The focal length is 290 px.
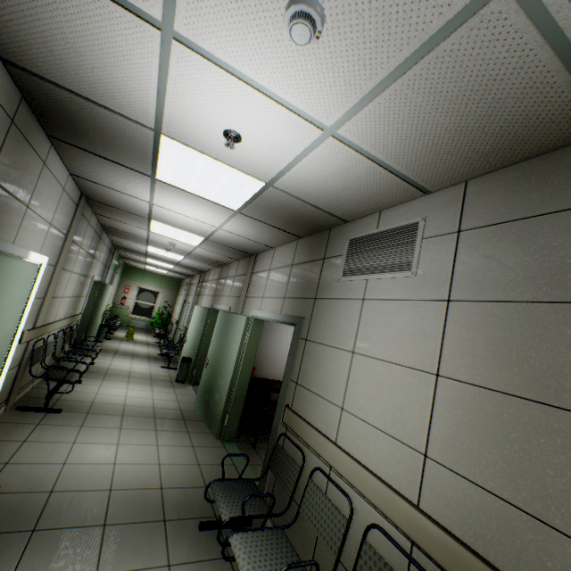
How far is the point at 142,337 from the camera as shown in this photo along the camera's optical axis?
13586 mm

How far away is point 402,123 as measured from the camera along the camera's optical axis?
1.63 meters

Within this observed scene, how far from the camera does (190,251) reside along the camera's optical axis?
700 cm

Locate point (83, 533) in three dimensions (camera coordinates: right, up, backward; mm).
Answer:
(-1670, -2046, -2359)

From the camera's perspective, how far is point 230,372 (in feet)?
15.9

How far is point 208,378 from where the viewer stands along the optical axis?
5586 millimetres

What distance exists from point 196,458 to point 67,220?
388cm

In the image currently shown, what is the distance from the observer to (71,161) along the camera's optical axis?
3264 millimetres

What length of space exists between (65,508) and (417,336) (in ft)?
11.1

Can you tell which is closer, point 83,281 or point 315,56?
point 315,56

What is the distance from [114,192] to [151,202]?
19.3 inches

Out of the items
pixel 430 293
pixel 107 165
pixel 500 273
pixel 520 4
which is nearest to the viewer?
pixel 520 4

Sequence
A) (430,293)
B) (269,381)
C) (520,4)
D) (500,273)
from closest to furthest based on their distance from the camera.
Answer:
(520,4) → (500,273) → (430,293) → (269,381)

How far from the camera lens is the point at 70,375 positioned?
466cm

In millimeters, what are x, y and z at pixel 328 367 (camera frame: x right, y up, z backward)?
(422, -795, -2781)

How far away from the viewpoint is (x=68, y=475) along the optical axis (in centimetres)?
300

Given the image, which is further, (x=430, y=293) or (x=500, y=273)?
(x=430, y=293)

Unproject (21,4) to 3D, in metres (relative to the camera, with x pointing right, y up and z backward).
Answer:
(-1.34, 1.43, -1.45)

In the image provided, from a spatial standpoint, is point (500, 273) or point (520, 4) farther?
point (500, 273)

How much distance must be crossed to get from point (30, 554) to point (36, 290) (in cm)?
288

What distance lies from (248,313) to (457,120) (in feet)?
13.9

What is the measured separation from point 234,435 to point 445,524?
3.74m

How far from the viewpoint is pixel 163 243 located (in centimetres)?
679
